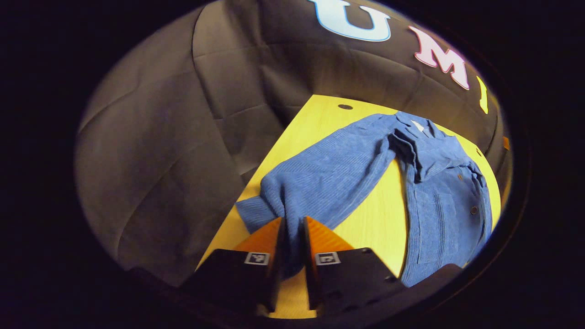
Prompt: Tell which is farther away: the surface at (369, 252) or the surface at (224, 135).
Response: The surface at (224, 135).

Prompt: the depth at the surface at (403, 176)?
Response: 201 mm.

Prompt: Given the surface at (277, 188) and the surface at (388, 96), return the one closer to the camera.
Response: The surface at (277, 188).

